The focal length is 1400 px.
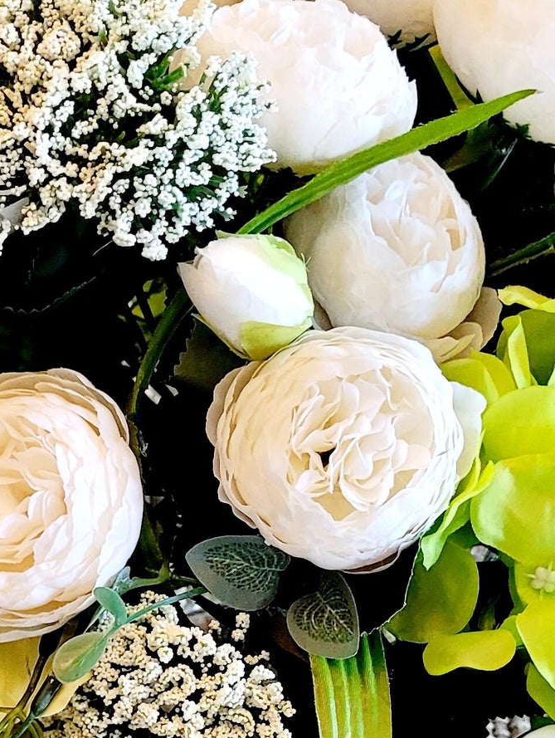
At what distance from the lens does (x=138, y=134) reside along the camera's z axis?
39 cm

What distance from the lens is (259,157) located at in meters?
0.41

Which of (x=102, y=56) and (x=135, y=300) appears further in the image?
(x=135, y=300)

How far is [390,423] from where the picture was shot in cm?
38

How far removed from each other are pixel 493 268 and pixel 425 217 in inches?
1.9

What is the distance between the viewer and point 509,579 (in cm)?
44

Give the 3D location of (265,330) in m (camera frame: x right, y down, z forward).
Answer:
(0.00, -0.01, 0.41)

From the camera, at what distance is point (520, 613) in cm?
42

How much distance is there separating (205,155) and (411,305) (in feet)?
0.26

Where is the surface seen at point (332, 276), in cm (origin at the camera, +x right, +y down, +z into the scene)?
(2, -3, 43)

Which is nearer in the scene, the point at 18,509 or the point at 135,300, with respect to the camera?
the point at 18,509

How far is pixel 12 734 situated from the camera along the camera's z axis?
16.2 inches

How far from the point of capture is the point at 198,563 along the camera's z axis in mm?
412

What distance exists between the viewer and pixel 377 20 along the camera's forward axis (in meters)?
0.49

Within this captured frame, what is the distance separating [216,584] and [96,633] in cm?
4

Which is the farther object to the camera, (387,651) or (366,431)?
(387,651)

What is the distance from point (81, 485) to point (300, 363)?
0.07 metres

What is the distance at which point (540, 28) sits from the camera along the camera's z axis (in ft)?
1.39

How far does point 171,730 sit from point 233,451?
90mm

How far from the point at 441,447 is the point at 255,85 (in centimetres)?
12

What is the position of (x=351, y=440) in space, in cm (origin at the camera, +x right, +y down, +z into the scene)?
(2, 2, 38)
